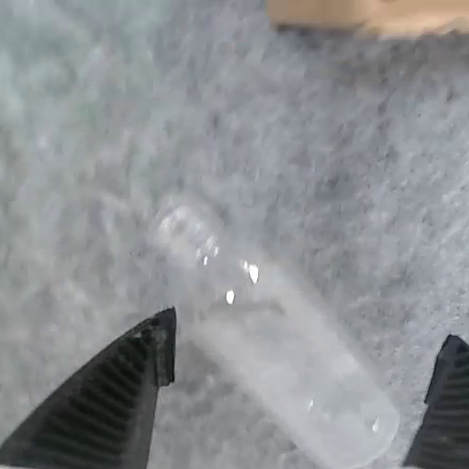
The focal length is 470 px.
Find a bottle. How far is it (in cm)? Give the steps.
Location: (263, 324)
Edge pixels: (229, 373), (314, 289)
Span in the image = √((314 - 229)² + (373 - 289)²) = 120 px
Actual span ≈ 5.1 cm
Distance = focal length × actual span / span in the image = 470 × 5.1 / 120 = 20.0 cm
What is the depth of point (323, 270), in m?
0.194
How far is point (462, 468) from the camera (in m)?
0.078
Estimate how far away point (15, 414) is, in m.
0.177
